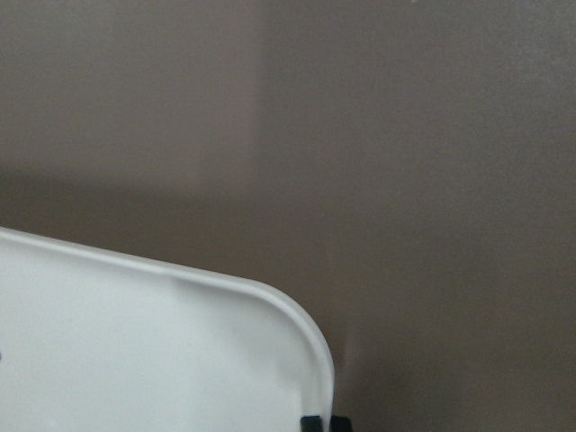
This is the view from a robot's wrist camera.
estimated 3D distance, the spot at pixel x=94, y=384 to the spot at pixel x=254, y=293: 9 centimetres
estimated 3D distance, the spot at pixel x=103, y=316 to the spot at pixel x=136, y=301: 2 centimetres
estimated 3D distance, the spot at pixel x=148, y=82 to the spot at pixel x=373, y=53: 12 centimetres
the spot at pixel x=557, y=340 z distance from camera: 16 centimetres
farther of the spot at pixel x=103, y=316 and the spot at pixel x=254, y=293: The spot at pixel x=103, y=316
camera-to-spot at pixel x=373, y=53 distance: 18 centimetres
